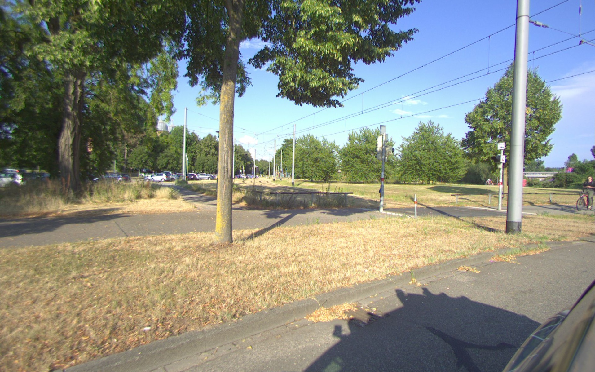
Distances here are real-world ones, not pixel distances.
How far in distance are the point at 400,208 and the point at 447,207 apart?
3.29 metres

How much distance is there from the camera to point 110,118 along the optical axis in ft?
64.0

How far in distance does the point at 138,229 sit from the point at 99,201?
222 inches

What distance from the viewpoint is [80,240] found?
20.5ft

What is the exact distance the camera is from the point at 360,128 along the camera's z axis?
5402 cm

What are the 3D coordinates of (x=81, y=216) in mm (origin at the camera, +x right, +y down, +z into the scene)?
(-6078, 929, 8834)

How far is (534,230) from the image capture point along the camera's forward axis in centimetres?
937

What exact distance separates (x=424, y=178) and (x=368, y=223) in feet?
137

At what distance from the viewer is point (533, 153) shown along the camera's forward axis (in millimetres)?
21272

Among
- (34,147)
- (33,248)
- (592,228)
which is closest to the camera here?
(33,248)

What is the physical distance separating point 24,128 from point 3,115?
3.03m

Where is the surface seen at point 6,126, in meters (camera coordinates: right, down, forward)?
(-17.39, -3.27, 18.68)

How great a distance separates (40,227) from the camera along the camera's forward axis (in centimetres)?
724

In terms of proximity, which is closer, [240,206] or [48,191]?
[48,191]

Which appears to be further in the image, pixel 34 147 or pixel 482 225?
pixel 34 147

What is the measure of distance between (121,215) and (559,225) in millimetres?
14644

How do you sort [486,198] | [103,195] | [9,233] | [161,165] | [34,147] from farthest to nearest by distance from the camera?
[161,165] → [486,198] → [34,147] → [103,195] → [9,233]

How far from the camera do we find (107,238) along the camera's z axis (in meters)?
6.41

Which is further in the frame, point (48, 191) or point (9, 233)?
point (48, 191)

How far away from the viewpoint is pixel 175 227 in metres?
7.99

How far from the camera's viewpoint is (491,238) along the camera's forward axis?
7234mm

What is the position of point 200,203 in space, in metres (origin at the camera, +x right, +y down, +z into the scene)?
(-4.11, 0.90, 13.62)

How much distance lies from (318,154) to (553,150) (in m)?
34.8
